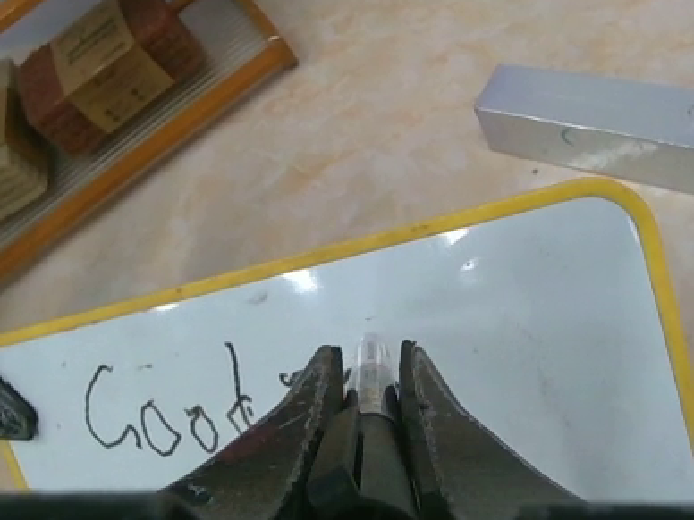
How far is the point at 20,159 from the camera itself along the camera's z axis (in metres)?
0.610

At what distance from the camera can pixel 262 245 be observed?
1.686ft

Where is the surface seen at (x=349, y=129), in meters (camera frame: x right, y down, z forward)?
(0.003, -0.099, 0.534)

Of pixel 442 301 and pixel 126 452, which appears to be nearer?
pixel 442 301

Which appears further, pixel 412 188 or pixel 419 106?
pixel 419 106

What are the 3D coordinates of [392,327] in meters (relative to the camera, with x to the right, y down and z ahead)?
(0.017, 0.024, 0.251)

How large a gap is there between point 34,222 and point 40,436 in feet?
1.064

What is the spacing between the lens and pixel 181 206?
22.62 inches

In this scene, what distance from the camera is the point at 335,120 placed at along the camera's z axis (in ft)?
1.791

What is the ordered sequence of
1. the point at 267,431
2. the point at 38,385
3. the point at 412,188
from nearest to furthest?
the point at 267,431 → the point at 38,385 → the point at 412,188

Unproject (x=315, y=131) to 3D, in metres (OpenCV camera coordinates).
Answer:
(-0.024, -0.100, 0.549)

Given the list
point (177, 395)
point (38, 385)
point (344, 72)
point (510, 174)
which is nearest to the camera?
point (177, 395)

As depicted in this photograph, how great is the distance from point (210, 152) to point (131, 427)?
324 millimetres

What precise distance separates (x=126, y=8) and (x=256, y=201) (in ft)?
0.722

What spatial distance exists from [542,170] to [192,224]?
27.4 cm

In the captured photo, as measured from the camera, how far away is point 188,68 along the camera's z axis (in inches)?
24.37

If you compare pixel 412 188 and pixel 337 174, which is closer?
pixel 412 188

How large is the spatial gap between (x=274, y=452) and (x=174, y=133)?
21.06 inches

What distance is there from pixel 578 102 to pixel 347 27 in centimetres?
26.4

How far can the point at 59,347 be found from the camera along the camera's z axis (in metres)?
0.315

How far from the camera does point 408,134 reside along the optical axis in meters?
0.504

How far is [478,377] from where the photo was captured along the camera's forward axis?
9.42 inches

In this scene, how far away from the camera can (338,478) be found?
8.7 cm
